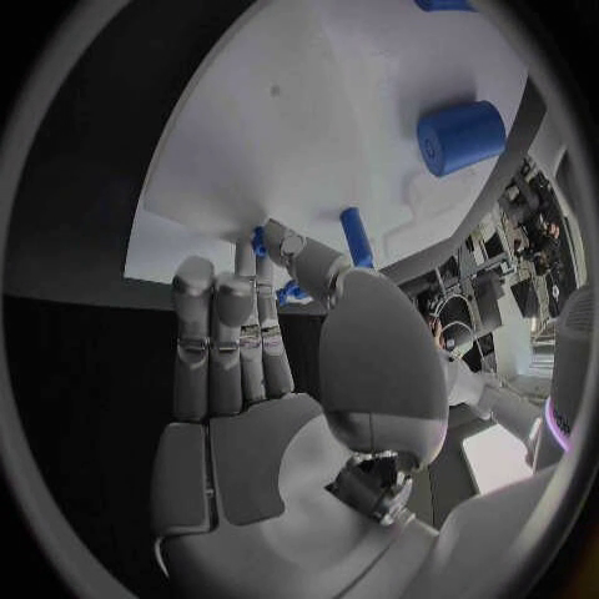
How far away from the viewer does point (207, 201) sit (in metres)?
0.09

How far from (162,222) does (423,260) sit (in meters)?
0.55

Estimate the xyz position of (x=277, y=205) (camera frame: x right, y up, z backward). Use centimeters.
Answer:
(-1.2, 5.4, -11.4)

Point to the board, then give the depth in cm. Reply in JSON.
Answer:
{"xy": [313, 139], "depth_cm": 7.8}

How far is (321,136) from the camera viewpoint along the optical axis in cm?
7.7

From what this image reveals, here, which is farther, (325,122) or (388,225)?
(388,225)

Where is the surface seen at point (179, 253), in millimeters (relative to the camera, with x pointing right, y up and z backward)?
(-108, 33, -133)

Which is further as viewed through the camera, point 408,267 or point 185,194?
point 408,267

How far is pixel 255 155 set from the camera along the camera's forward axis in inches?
3.02

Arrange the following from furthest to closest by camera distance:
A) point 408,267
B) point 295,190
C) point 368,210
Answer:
point 408,267 > point 368,210 > point 295,190

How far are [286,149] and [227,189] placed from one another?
3.9 cm

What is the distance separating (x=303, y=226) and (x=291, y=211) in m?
0.02

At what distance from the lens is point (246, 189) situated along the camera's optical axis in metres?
0.09

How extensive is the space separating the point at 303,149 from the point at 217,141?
0.05m

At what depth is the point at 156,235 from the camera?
105mm

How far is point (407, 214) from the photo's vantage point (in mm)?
163

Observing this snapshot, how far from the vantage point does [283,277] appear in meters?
0.25

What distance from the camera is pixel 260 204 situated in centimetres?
10.8
